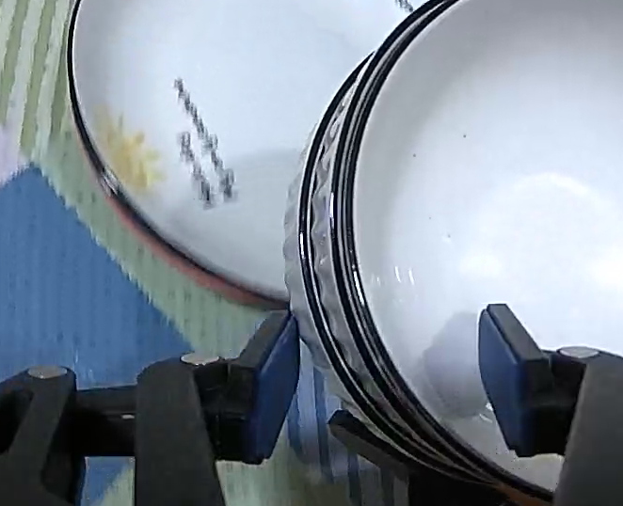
**Question:** What depth does the camera see the point at (398,220) at (mm)?
**Answer:** 174 millimetres

**Question:** What depth does the camera see the point at (7,136) at (mm)?
**Answer:** 287 millimetres

**Question:** What depth does the camera see the point at (256,276) at (mm)?
**Answer:** 273 millimetres

**Question:** What depth does the camera see the point at (552,293) at (mm)?
**Answer:** 179 millimetres

**Question:** What depth does the camera see the point at (96,500) at (mm)?
**Answer:** 262 millimetres

**Question:** What depth does the camera see the point at (498,201) at (mm)?
**Answer:** 180 millimetres

**Question:** Report the depth value at the point at (486,270). [mm]
**Answer:** 177 millimetres

